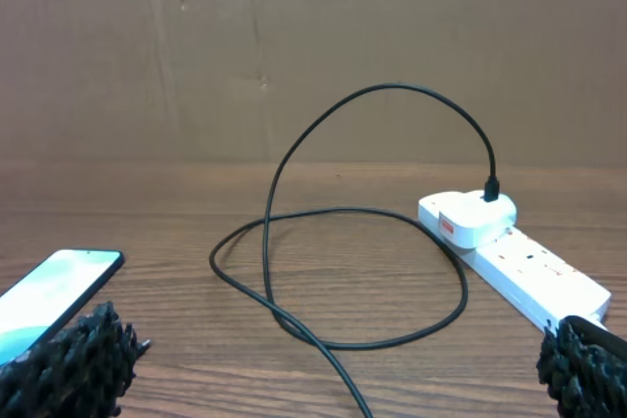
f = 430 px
Operator: If this photo were flipped vertically, top to bottom, would the phone be on the left or right side of the white power strip?
A. right
B. left
Robot: B
Operator: To place a cup beside the phone on the side away from the white power strip, should it go right or left of the phone in the image?
A. left
B. right
Robot: A
